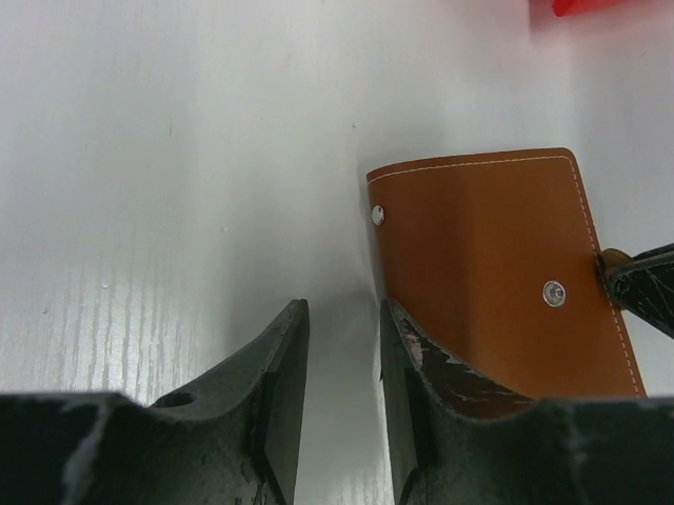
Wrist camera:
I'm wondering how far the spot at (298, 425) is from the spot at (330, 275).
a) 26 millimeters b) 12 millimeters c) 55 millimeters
c)

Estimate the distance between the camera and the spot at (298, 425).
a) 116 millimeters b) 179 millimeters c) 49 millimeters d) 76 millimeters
a)

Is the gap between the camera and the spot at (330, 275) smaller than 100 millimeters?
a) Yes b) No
b)

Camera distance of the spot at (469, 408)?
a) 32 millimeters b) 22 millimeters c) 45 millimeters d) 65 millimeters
d)

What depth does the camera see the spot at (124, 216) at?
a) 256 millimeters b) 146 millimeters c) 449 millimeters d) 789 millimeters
b)

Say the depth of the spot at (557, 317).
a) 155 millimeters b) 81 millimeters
a)

